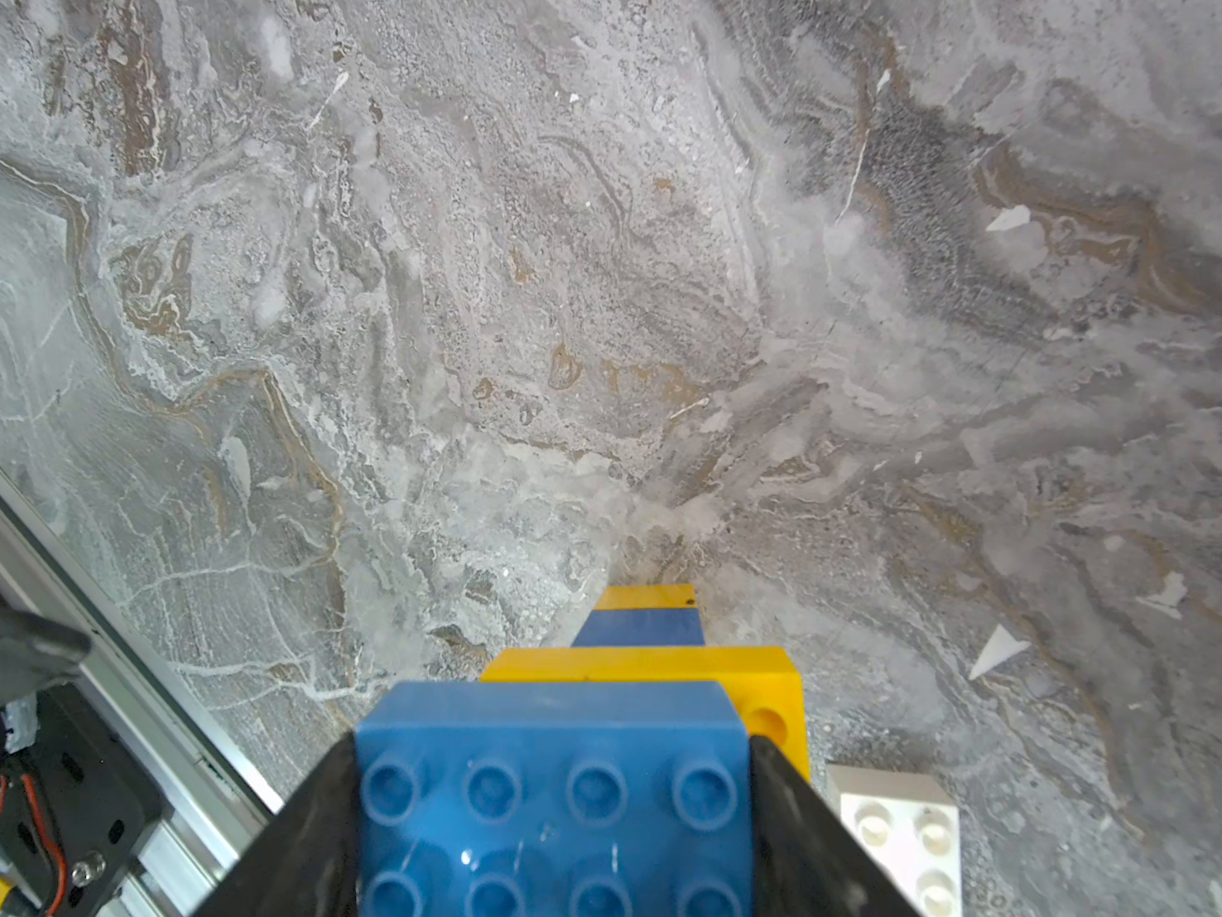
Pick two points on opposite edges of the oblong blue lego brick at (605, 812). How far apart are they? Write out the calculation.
Real span ≈ 5.6 cm
Edges: (368, 812), (750, 812)
Span in pixels = 750 - 368 = 382 px
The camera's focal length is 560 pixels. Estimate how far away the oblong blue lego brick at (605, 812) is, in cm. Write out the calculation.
Depth = focal length * real span / span in pixels = 560 * 5.6 / 382 = 8.2 cm
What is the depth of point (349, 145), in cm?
24.5
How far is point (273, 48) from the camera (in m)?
0.26
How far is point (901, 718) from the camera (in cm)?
18.4
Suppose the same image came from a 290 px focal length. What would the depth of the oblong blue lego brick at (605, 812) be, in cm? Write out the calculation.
Depth = focal length * real span / span in pixels = 290 * 5.6 / 382 = 4.3 cm
